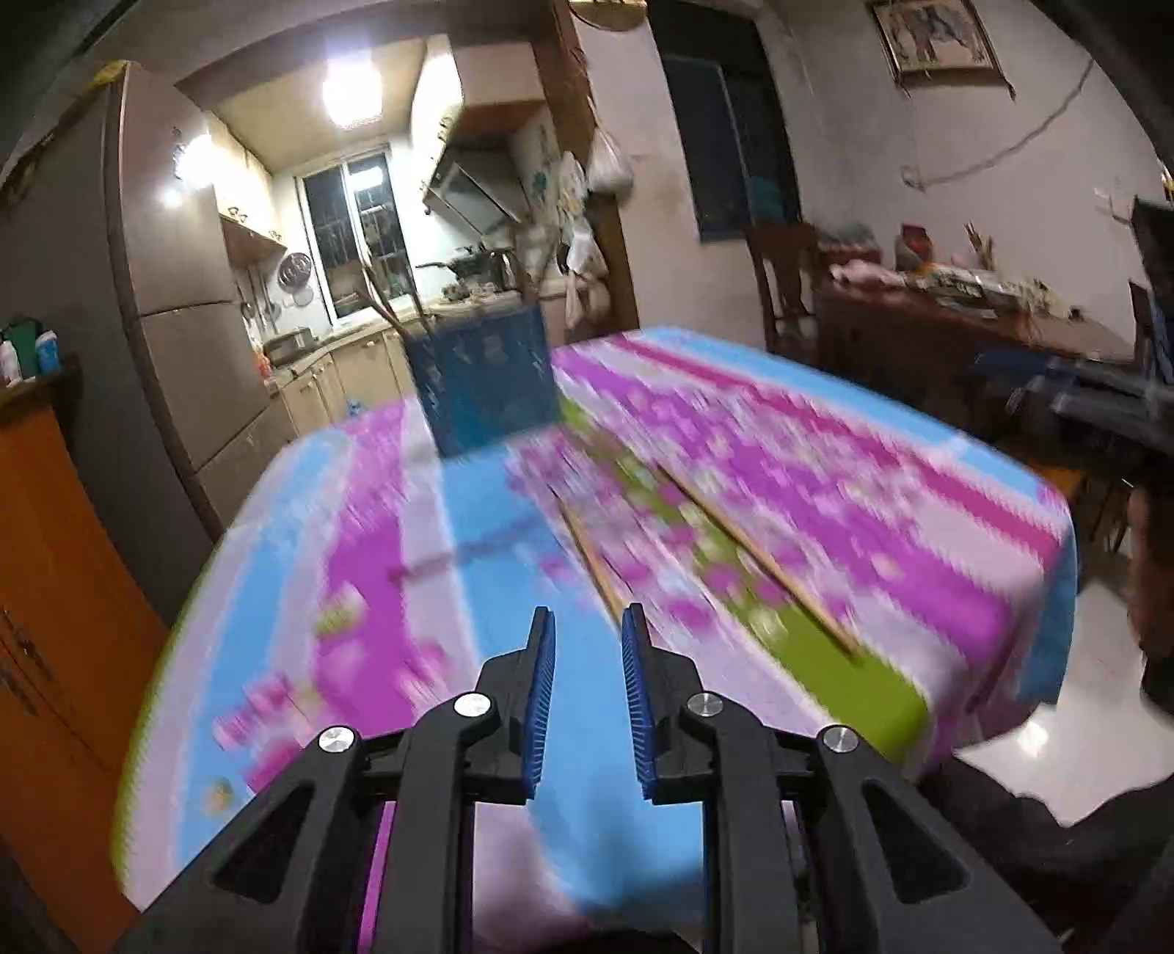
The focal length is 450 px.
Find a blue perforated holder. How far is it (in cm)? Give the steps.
Position in the image: (483, 382)
Edge pixels: (418, 396), (550, 365)
Size in pixels = √((550 - 418)² + (396 - 365)²) = 136 px
True size ≈ 14.5 cm
Distance from the camera = focal length · true size / size in pixels = 450 · 14.5 / 136 = 48.0 cm
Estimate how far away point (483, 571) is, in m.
0.30
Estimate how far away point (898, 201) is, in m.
1.42
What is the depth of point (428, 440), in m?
0.54
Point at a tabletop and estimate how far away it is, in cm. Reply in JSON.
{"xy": [843, 470], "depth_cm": 32.4}
